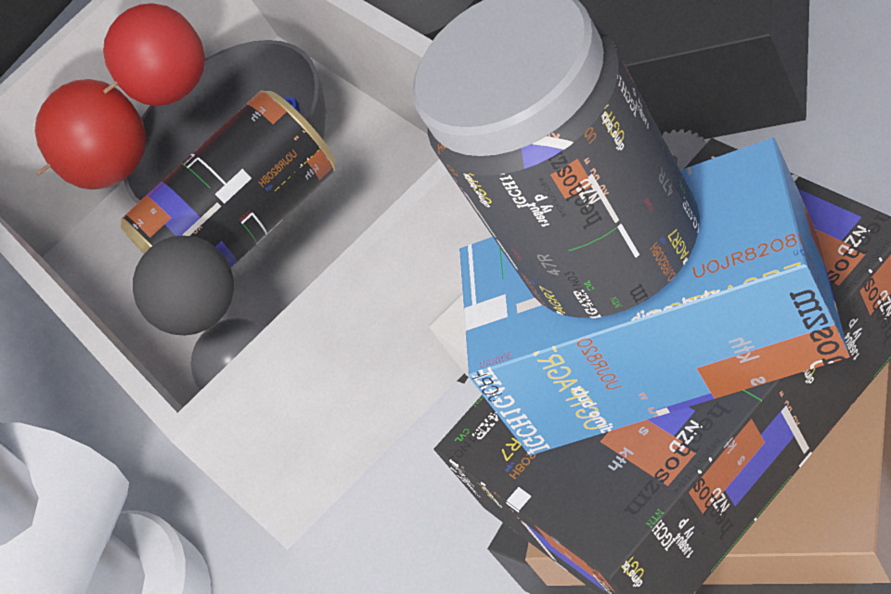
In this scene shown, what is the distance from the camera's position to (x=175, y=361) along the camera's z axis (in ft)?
3.45

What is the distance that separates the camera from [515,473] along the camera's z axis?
0.69 m

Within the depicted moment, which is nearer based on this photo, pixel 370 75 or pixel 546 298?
pixel 546 298

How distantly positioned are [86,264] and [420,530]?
385mm

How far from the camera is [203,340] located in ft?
3.18

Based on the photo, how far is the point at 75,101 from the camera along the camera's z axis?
104.4cm

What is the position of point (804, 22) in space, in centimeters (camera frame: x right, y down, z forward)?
(21.2, -16.2, 97.1)

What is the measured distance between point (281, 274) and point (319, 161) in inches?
4.19

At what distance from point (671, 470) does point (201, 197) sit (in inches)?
15.73

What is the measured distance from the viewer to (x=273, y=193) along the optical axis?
96.9 cm

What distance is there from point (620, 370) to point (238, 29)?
24.46 inches

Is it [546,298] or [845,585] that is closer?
[546,298]

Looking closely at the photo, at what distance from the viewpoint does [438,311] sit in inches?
35.71

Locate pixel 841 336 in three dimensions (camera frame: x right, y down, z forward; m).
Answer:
(0.156, 0.016, 0.647)

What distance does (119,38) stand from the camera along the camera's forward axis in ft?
3.39

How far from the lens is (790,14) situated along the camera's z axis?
0.94m

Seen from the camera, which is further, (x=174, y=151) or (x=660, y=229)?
(x=174, y=151)

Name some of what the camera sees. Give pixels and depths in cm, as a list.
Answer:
- jar (557, 154): 56.3 cm
- can (237, 181): 96.0 cm
